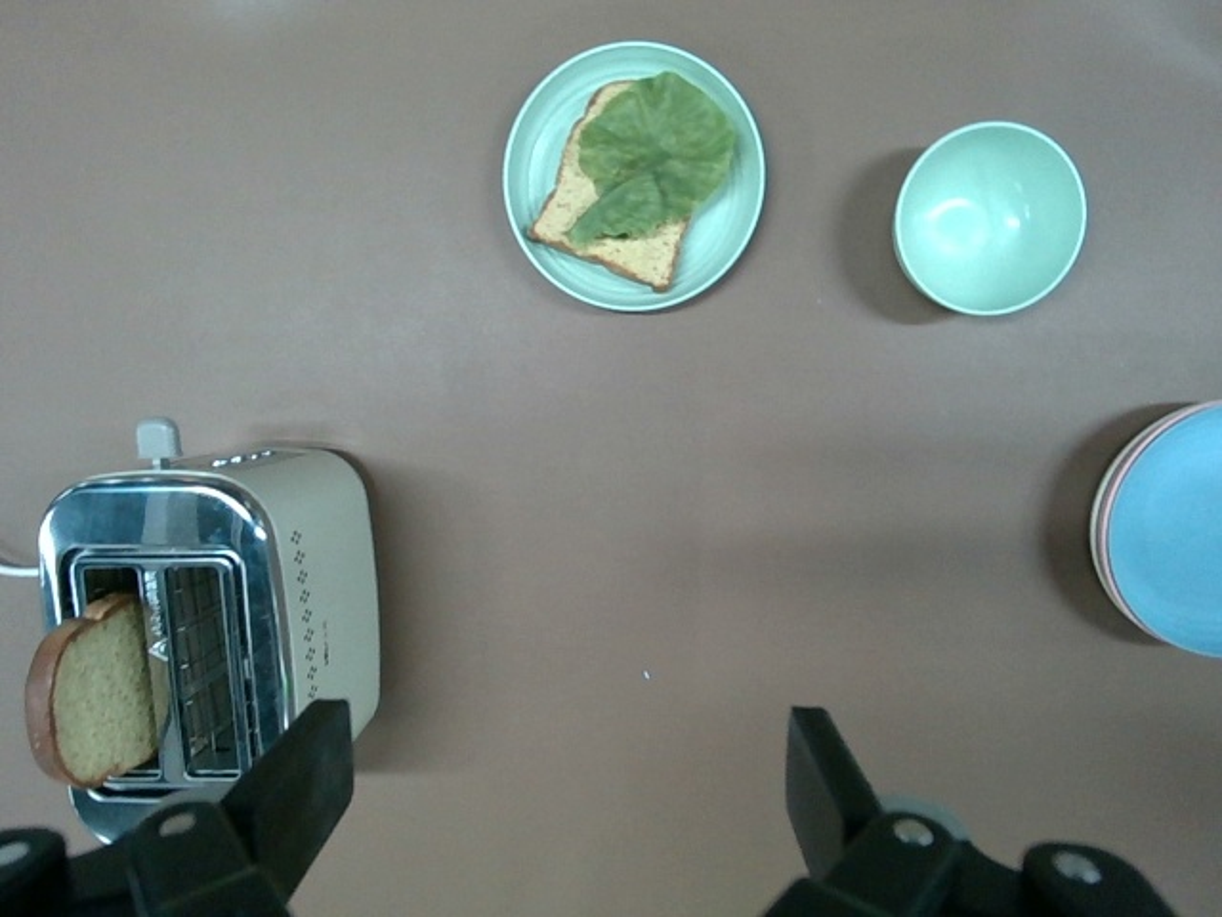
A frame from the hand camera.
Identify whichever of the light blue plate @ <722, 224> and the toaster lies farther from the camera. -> The light blue plate.
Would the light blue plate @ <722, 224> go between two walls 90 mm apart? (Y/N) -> N.
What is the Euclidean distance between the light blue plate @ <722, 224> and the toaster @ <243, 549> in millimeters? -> Roughly 411 mm.
